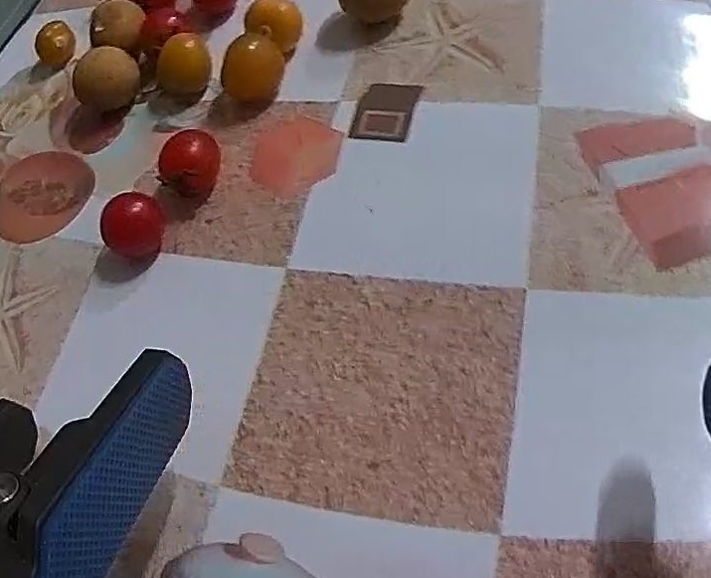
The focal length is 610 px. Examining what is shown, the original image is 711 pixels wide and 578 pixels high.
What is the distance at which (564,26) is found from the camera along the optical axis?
19.0 cm

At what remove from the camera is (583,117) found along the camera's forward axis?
171mm

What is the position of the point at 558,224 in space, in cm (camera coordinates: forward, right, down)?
(15.8, 5.4, -1.7)

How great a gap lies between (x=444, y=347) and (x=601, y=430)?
43mm

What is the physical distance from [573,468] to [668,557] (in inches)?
1.21

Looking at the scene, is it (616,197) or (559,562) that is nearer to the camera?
(559,562)

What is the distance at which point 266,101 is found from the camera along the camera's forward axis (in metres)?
0.202

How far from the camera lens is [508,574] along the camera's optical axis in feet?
0.390

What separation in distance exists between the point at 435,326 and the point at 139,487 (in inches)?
3.27

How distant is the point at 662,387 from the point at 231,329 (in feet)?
0.366

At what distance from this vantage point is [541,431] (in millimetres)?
134

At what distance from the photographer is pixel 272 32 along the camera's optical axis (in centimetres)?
20.0

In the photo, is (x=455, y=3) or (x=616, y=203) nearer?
(x=616, y=203)

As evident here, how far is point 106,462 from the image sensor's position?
89 mm

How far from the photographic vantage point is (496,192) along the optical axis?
16.6 centimetres

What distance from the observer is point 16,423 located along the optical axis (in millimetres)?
135

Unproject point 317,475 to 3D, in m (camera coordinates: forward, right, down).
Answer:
(0.140, -0.010, 0.044)

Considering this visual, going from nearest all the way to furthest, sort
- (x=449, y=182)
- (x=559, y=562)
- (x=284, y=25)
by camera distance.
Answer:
(x=559, y=562) → (x=449, y=182) → (x=284, y=25)

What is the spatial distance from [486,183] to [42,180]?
16.3 cm

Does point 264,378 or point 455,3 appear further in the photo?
point 455,3

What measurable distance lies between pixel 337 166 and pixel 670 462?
12.4 centimetres

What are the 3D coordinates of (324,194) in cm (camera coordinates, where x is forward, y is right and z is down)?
(17.8, -0.9, -2.7)

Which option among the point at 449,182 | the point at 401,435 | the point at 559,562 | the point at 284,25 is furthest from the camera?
the point at 284,25
